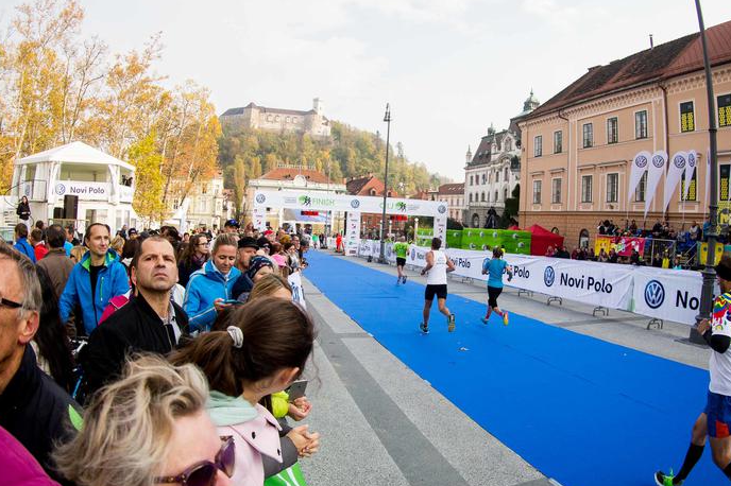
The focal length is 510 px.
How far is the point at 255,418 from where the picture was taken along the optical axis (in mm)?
1841

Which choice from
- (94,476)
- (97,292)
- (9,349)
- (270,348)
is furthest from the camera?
(97,292)

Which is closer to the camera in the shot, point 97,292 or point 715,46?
point 97,292

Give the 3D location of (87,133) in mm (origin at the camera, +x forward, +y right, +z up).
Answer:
(34333, -17842, 7075)

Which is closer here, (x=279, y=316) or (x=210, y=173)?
(x=279, y=316)

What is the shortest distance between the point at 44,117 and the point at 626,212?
35.8 m

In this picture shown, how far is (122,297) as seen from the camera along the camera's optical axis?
4565mm

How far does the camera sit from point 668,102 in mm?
30425

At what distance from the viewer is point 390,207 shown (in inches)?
1304

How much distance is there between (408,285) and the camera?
18855 millimetres

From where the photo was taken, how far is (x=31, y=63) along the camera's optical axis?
29.5 metres

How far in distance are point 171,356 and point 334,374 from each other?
5.43m

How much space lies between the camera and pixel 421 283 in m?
19.5

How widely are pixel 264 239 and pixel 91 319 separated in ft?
14.1

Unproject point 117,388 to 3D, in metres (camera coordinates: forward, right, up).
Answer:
(1.25, -0.59, -0.35)

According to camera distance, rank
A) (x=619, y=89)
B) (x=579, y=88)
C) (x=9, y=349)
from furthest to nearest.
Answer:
1. (x=579, y=88)
2. (x=619, y=89)
3. (x=9, y=349)

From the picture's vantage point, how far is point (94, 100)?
33242 millimetres

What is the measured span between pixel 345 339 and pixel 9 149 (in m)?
34.7

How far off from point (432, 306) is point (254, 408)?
39.7 ft

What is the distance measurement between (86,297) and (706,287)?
10676 millimetres

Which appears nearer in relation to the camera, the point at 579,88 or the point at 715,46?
the point at 715,46

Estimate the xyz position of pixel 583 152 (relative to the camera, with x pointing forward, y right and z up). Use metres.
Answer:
(36.40, 15.98, 6.60)

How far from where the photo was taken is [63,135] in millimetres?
32983
